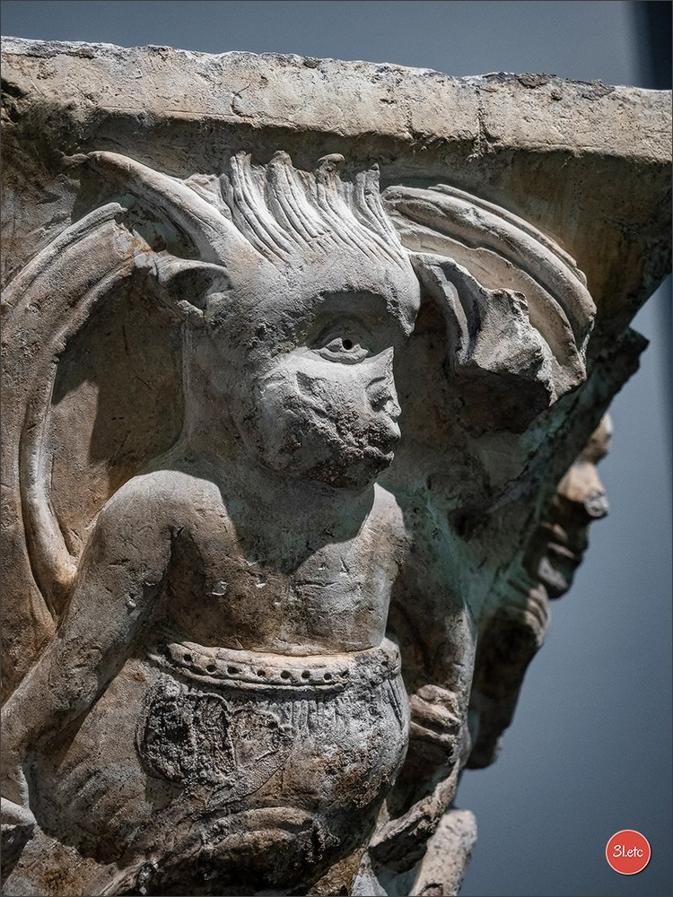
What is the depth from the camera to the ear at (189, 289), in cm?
130.0
